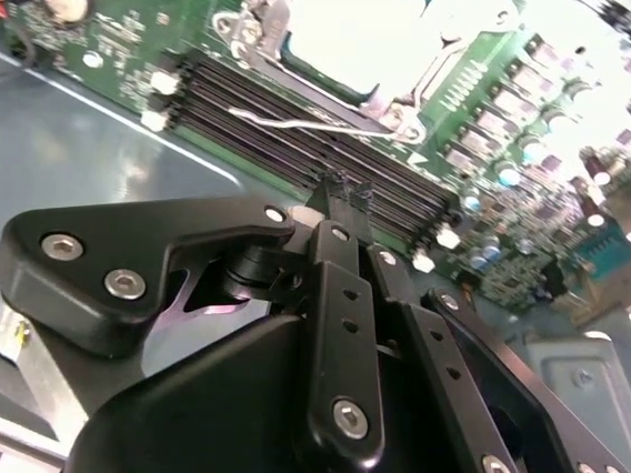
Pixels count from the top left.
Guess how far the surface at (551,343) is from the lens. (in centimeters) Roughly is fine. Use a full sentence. Looking through the camera, the surface at (551,343) is about 20cm away.
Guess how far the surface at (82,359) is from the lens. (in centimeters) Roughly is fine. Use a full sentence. Looking through the camera, the surface at (82,359) is about 7cm away.
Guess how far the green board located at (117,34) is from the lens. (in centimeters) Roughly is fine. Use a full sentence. Looking through the camera, the green board located at (117,34) is about 19cm away.
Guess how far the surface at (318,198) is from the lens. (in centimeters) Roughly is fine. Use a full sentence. Looking through the camera, the surface at (318,198) is about 15cm away.
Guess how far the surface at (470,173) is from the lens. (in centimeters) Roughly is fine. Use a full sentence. Looking through the camera, the surface at (470,173) is about 21cm away.
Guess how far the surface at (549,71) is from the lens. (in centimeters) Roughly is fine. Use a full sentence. Looking through the camera, the surface at (549,71) is about 17cm away.
